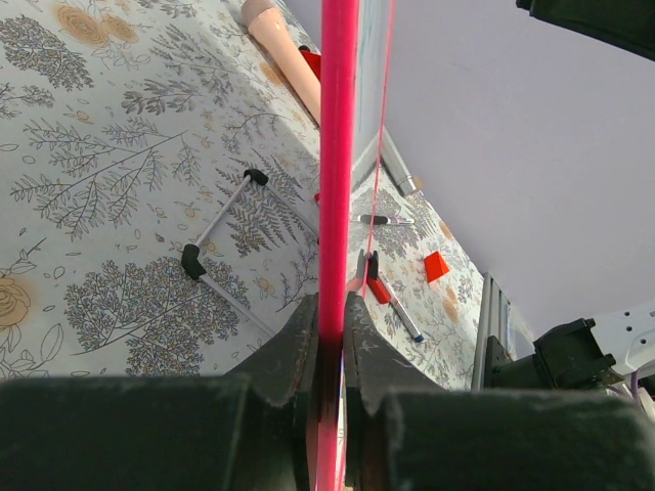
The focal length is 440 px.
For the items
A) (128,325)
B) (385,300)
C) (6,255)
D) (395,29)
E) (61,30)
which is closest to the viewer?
(6,255)

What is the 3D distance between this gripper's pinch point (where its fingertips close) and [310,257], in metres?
0.277

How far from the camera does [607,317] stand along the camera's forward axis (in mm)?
498

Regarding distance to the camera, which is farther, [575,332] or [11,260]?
[575,332]

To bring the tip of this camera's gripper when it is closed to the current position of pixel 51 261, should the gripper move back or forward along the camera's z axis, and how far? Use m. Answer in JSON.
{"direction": "forward", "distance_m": 0.088}

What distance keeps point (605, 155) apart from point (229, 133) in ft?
2.065

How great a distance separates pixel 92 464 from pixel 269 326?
1.008ft

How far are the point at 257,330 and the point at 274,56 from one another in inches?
16.18

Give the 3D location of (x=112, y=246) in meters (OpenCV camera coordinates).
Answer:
(-0.131, 0.000, 0.269)

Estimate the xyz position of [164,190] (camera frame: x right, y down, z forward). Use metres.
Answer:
(-0.120, -0.040, 0.326)

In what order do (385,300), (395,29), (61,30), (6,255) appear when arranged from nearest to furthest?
(6,255), (61,30), (385,300), (395,29)

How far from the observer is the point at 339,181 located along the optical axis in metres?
0.085

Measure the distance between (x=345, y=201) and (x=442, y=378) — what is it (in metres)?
0.460

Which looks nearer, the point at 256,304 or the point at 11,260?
the point at 11,260

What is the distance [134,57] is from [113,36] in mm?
23

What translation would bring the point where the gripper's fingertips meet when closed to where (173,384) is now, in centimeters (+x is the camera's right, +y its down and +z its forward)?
(-1.3, -0.9, -11.3)

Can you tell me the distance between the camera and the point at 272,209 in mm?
419

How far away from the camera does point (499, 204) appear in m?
0.806

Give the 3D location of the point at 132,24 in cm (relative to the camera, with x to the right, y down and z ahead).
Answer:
(-17.8, -20.3, 40.5)

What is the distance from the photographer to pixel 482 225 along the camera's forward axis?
83.2 centimetres

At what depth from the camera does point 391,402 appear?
3.4 cm

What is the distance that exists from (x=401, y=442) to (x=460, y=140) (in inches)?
32.17

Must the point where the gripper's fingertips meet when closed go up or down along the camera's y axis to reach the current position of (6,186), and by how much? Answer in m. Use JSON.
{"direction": "up", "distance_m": 0.052}

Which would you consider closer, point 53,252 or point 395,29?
point 53,252

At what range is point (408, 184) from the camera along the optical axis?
71.3 cm

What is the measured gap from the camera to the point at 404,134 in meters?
0.816

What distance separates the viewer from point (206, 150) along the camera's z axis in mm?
389
